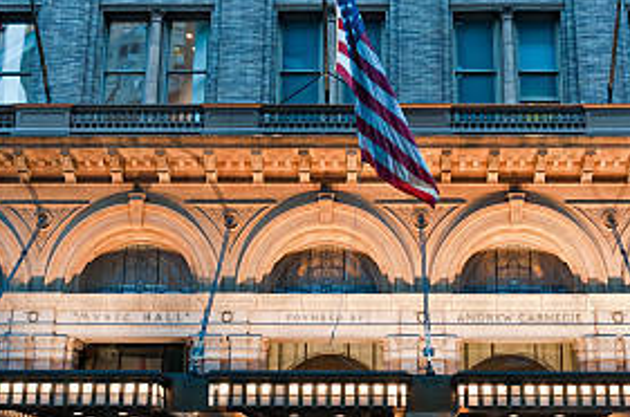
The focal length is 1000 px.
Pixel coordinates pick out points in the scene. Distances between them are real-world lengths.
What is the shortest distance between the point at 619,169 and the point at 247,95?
905 cm

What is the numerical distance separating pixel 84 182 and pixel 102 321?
3.32 m

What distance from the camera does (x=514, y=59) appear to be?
25037 mm

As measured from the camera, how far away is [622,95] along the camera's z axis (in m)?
24.6

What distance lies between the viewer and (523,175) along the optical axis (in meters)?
23.0

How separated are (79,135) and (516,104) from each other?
32.5 feet

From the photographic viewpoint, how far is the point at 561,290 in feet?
76.1

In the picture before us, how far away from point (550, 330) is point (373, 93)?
282 inches

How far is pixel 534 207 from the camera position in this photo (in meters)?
23.0

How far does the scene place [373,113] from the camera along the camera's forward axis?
63.3 ft

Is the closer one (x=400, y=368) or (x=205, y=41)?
(x=400, y=368)

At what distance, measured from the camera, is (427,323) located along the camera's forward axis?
22033 mm

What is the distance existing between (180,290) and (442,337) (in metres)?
6.17

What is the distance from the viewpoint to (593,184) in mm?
22978

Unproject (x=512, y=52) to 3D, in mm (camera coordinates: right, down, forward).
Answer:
(4986, -3935, 25035)

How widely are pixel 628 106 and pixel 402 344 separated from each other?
7.45 m

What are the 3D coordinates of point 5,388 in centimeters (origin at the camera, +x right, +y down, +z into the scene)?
(-578, 337, 1924)

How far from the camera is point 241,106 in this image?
2279 centimetres

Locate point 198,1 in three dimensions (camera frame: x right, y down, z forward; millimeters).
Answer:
(-2992, -5352, 25930)
